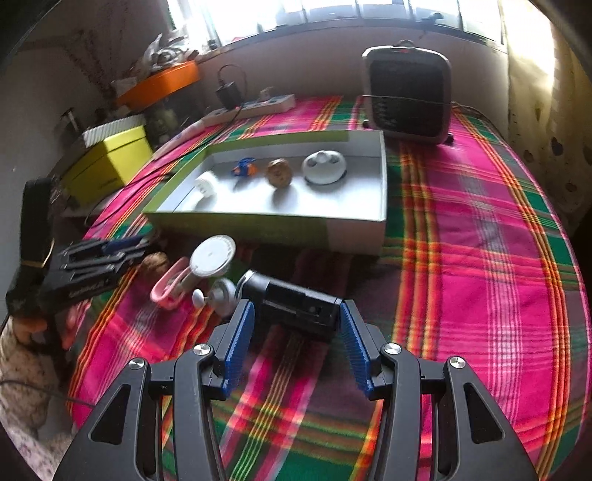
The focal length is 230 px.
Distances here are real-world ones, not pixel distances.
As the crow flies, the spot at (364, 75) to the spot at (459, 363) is 307 mm.
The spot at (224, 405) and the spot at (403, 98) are 341 mm apart.
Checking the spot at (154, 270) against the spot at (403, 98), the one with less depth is the spot at (154, 270).
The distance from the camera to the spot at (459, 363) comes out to 61 mm.
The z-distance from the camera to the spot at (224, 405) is 110 mm.
